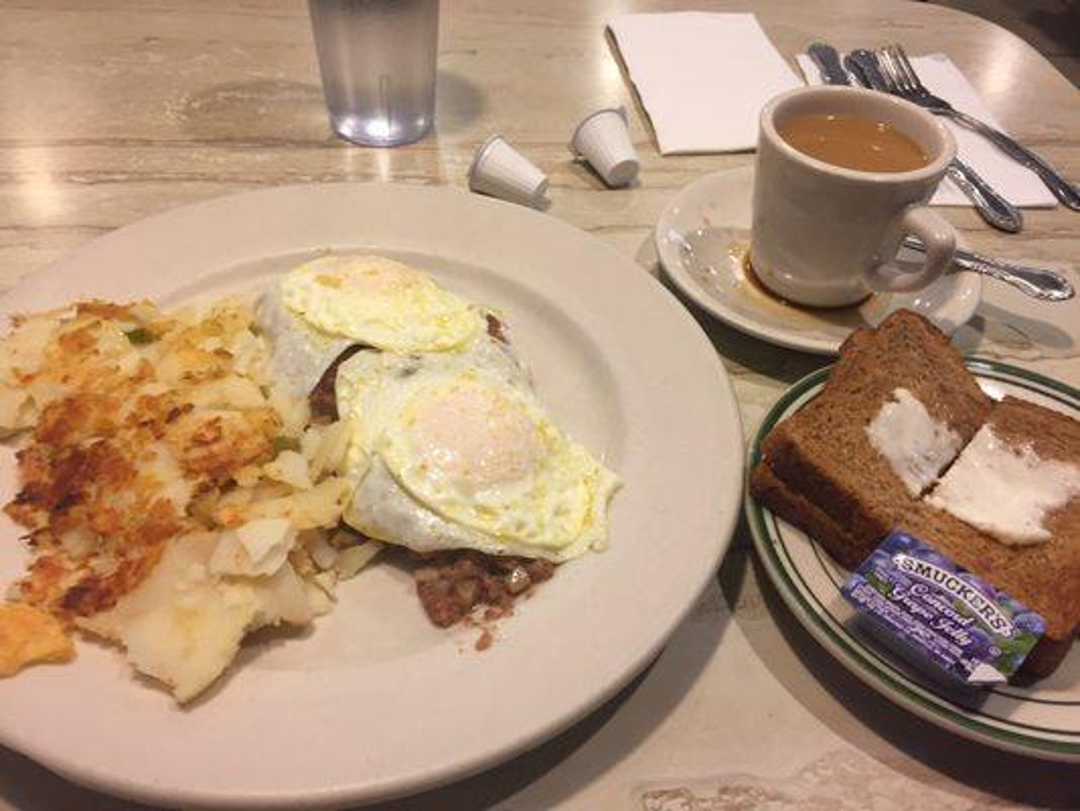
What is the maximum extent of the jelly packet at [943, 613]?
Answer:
About 5.7 centimetres
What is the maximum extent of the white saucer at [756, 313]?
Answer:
About 13.4 centimetres
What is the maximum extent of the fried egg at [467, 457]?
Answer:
About 10.3 centimetres
